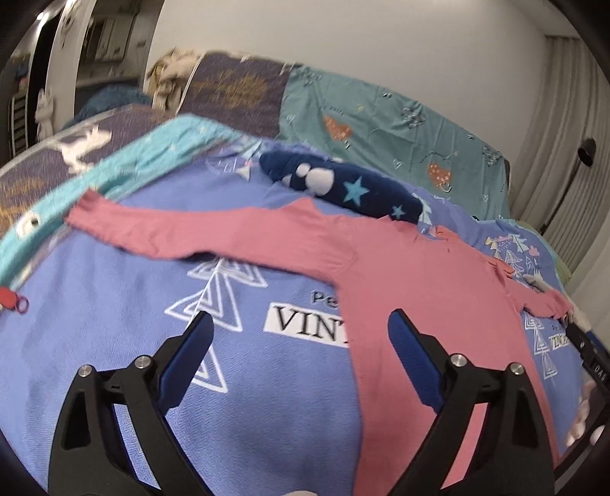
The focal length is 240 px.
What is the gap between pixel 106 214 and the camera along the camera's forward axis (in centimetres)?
26.1

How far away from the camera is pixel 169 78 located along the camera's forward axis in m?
0.826

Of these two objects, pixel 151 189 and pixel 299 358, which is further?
pixel 151 189

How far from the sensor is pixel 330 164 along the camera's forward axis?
0.495 m

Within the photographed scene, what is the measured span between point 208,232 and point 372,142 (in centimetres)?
98.0

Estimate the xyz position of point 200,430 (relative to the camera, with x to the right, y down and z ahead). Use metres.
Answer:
(-0.072, 0.129, 0.116)

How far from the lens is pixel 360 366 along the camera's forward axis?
7.29 inches

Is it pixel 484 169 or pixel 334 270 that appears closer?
pixel 334 270

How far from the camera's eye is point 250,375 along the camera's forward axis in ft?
0.535

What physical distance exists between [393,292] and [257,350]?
0.182m

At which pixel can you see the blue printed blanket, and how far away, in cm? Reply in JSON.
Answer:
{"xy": [114, 305], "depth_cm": 16.9}

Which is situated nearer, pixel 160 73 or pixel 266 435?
pixel 266 435

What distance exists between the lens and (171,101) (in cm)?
91.8

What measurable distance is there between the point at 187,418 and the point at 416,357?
0.512 feet

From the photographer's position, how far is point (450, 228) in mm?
718

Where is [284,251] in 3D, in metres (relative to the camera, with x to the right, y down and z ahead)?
(-0.022, 0.004, 0.290)

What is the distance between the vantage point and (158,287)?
213mm

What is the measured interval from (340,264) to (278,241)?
0.085m
